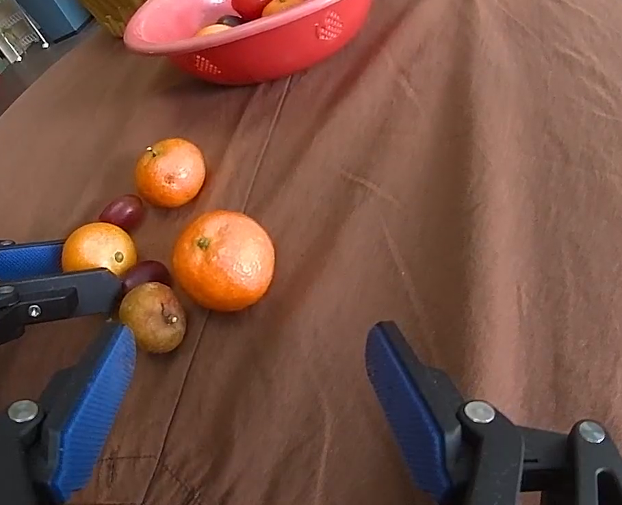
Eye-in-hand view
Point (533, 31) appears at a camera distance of 0.221 m.
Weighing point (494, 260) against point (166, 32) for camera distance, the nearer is point (494, 260).
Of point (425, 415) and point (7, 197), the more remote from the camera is point (7, 197).
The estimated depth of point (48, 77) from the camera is 0.407 m.
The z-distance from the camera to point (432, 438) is 0.076 m.
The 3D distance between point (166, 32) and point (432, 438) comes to 0.308 m.
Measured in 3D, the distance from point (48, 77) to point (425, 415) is 0.533 m.
